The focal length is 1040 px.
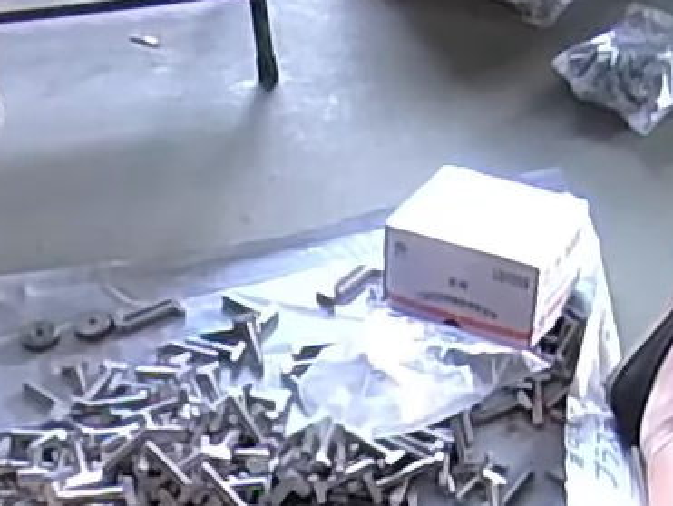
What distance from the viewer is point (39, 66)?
50.62 inches

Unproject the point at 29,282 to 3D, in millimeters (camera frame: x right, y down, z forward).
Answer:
(-278, 28, 1023)

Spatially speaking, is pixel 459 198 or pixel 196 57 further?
pixel 196 57

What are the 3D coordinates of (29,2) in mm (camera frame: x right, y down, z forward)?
(-368, -305, 1366)

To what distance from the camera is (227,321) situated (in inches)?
38.43

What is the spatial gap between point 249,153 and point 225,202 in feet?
0.287

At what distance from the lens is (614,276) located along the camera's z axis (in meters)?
1.007

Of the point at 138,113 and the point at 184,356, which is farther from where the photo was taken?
the point at 138,113

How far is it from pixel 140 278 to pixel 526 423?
397 mm

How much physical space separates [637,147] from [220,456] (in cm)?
59.3

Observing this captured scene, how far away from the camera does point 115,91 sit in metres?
1.261

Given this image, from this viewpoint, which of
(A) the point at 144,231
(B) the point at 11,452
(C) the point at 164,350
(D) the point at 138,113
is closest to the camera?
(B) the point at 11,452

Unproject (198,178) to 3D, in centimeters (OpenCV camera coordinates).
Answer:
(-14.2, -7.8, 114.6)

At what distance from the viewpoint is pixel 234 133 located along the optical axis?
120.9 cm

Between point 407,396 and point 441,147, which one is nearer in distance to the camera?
point 407,396

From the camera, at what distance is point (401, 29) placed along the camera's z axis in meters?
1.335

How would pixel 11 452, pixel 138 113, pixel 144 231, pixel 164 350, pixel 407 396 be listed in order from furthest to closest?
pixel 138 113 → pixel 144 231 → pixel 164 350 → pixel 11 452 → pixel 407 396

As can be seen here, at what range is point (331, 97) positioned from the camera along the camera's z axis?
49.08 inches

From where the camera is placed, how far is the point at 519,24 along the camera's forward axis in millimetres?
1318

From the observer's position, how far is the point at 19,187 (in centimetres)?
113.2

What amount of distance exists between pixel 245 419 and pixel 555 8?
75.5 cm

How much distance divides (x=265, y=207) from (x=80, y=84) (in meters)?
0.307

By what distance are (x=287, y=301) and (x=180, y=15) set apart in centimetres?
53.1
